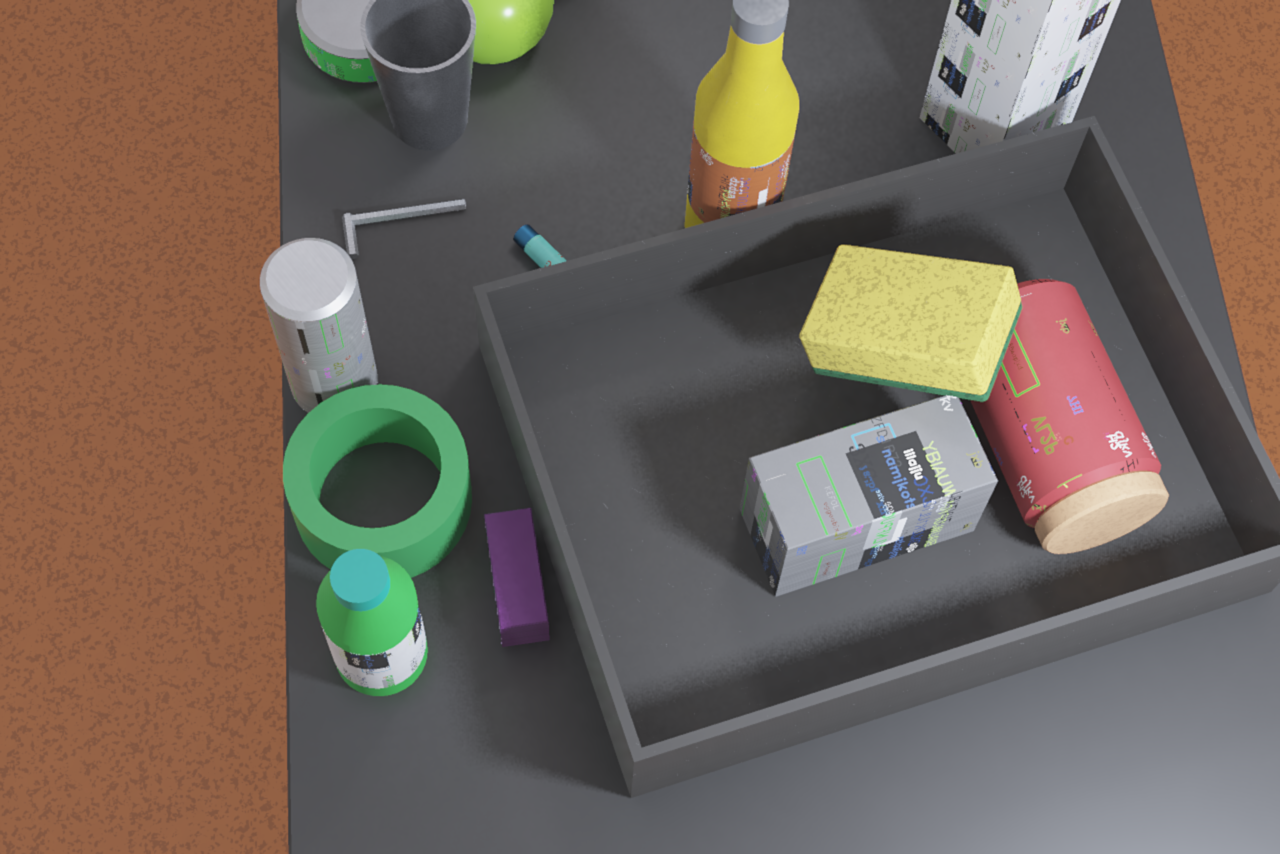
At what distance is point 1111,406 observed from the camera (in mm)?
1119

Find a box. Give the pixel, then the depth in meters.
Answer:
(865, 493), 1.096 meters

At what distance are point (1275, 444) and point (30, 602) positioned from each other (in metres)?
1.359

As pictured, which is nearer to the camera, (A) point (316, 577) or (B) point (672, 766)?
(B) point (672, 766)

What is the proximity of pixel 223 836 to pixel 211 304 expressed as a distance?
0.607 metres

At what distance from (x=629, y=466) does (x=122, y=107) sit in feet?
4.428

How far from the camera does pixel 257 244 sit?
2.245 metres

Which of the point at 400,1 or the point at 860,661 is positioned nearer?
the point at 860,661

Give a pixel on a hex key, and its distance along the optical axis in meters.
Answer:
(391, 215), 1.249 meters

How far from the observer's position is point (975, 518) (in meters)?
1.149

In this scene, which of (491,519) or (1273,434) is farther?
(1273,434)

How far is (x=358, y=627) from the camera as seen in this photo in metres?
1.034

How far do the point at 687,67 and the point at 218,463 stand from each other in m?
0.993

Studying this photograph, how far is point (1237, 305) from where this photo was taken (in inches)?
88.39

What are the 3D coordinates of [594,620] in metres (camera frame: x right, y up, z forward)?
(-0.025, -0.105, 1.064)

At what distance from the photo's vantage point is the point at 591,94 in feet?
4.263

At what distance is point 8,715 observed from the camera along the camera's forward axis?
2003mm

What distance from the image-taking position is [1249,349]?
7.288 feet

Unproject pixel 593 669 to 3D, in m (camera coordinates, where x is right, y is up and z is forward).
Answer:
(-0.026, -0.136, 1.099)
